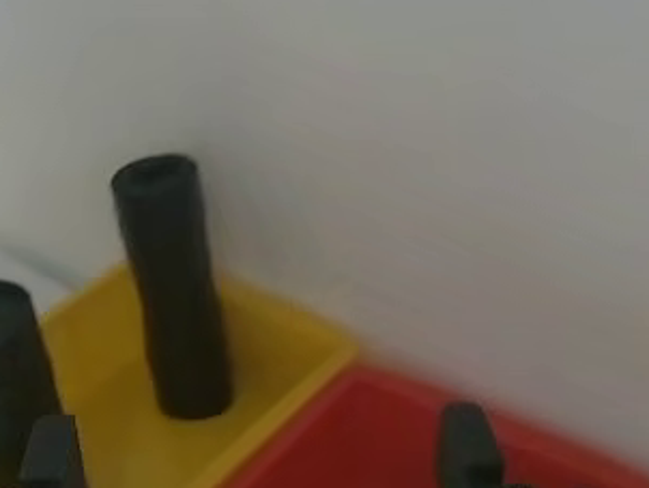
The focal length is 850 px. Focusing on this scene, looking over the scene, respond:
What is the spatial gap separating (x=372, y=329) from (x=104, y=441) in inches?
6.99

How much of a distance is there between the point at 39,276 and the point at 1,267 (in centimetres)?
3.9

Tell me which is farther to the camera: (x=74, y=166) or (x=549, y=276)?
(x=74, y=166)

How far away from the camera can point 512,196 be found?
36.4 centimetres

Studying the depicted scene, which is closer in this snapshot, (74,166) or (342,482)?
(342,482)

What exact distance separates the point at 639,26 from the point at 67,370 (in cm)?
37.0

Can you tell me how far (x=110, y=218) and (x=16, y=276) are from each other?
133mm

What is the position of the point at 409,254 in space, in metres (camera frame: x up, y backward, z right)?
(-0.006, -0.416, 0.040)

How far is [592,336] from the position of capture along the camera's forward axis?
37.4 centimetres

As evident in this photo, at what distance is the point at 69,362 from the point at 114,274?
0.062m

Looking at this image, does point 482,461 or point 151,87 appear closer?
point 482,461

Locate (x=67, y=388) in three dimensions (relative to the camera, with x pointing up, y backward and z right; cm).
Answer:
(-9.0, -51.1, -16.1)

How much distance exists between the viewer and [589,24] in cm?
30.8

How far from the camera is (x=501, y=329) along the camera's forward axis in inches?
15.93

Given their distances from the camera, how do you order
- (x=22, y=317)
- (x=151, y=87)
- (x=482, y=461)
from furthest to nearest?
(x=151, y=87) > (x=22, y=317) > (x=482, y=461)

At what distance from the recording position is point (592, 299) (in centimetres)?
36.6

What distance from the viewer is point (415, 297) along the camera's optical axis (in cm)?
42.8

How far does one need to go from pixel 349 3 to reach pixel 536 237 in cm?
12.7

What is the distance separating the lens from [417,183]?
1.286 ft

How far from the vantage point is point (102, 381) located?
0.533 m

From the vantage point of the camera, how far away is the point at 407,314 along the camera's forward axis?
0.438 meters

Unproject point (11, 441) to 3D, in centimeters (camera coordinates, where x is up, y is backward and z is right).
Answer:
(-8.6, -35.0, -13.5)

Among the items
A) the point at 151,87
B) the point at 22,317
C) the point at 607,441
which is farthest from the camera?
the point at 151,87
